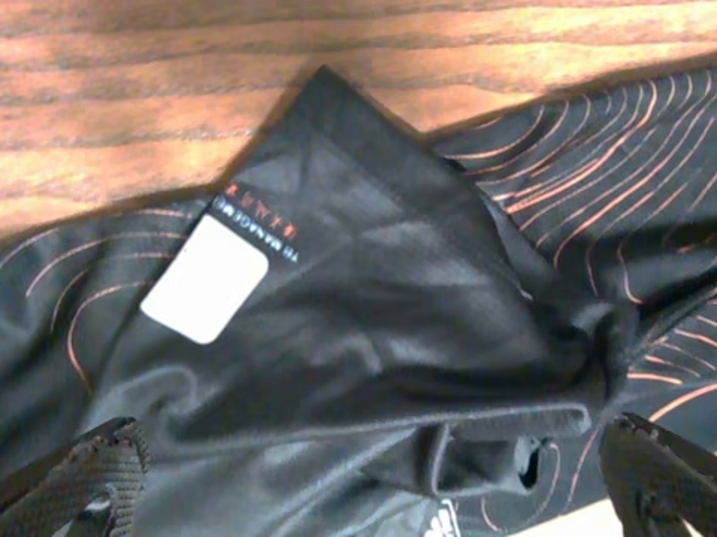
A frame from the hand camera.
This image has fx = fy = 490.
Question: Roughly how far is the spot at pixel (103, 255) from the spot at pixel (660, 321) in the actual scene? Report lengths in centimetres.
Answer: 22.2 cm

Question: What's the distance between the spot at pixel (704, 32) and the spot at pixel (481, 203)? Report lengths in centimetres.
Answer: 11.3 cm

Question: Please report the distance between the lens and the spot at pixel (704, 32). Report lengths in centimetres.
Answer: 18.4 cm

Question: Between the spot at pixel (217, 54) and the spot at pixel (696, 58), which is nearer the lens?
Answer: The spot at pixel (217, 54)

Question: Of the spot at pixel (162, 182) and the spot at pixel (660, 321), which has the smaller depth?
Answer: The spot at pixel (162, 182)

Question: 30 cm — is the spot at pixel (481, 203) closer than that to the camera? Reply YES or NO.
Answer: YES

